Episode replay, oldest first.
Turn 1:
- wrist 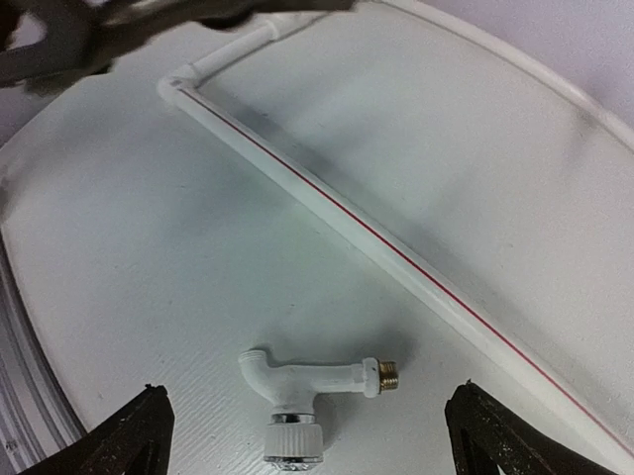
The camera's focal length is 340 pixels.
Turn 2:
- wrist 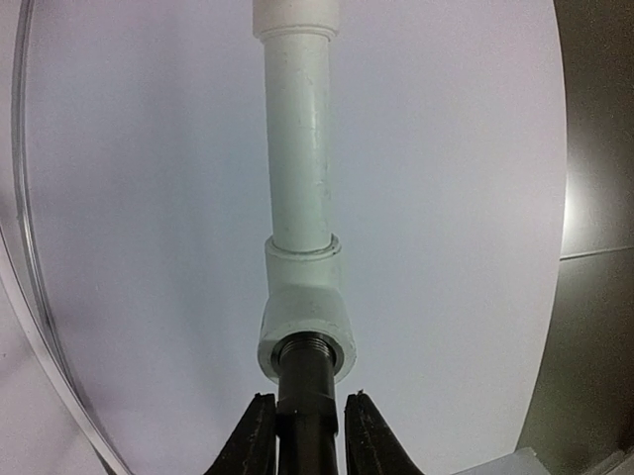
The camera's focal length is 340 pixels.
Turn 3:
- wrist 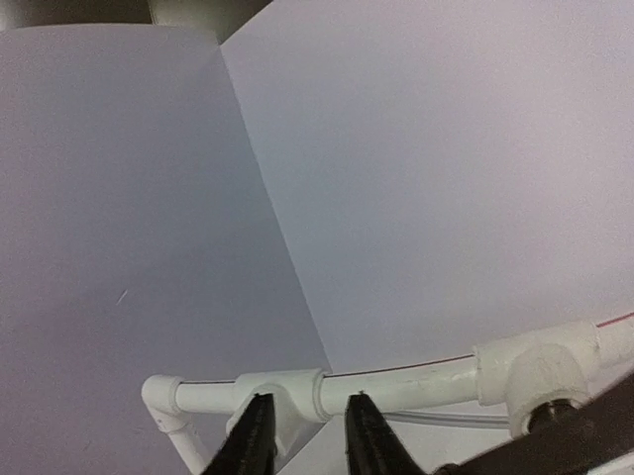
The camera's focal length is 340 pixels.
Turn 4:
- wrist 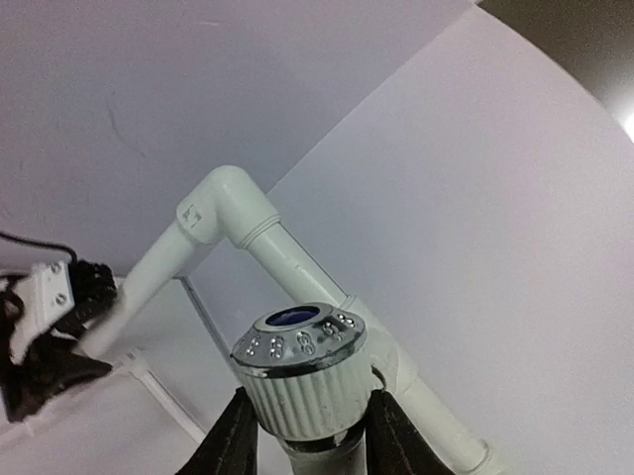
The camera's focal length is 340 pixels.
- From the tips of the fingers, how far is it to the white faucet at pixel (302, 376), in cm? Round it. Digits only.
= 3
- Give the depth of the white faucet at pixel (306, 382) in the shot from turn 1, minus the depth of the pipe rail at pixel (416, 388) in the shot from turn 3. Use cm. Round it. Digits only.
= 5
